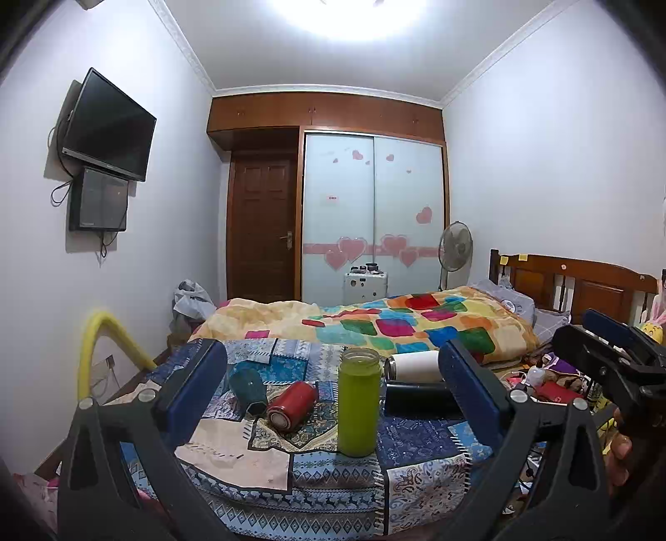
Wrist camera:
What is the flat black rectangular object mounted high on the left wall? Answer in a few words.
A flat-screen television
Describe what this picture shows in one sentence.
Two dark gripper arms reach toward several colorful bottles or cups on a patterned cloth, with a bed, a fan and a wardrobe with heart-decorated sliding doors behind them in a bedroom.
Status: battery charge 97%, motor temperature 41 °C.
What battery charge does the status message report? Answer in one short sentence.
The battery charge is 97%.
I want to know how far the white cup at pixel (414, 366) is from the camera.
approximately 52.5 centimetres
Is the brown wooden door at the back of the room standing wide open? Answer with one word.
No
What is the distance between the camera and the teal cup at pixel (247, 389)?
approximately 44.1 centimetres
How far does the green cup at pixel (359, 401) sit from the white cup at pixel (414, 366)?
approximately 25.6 centimetres
